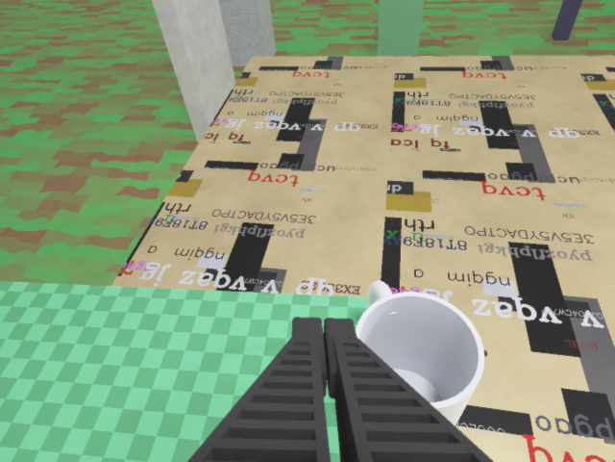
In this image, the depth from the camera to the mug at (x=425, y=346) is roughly 12 inches.
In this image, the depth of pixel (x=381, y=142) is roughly 22 inches.
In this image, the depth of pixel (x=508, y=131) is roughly 22 inches.
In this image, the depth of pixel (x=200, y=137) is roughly 78 inches.
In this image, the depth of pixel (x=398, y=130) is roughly 23 inches.
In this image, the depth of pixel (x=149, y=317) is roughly 15 inches.
